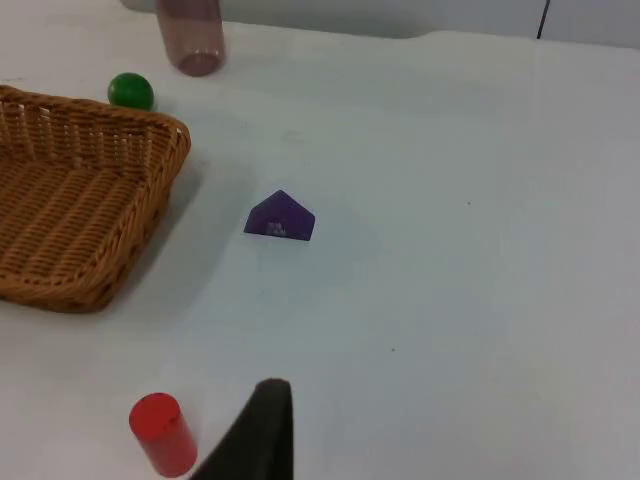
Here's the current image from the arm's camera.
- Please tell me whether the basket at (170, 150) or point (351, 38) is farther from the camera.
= point (351, 38)
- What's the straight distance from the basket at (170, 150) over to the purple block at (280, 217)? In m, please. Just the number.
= 0.104
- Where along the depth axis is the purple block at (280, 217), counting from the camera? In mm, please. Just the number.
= 500
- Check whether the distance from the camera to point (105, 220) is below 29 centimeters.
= No.
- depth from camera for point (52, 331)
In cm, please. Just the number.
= 46.0
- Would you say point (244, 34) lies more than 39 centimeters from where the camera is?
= Yes.
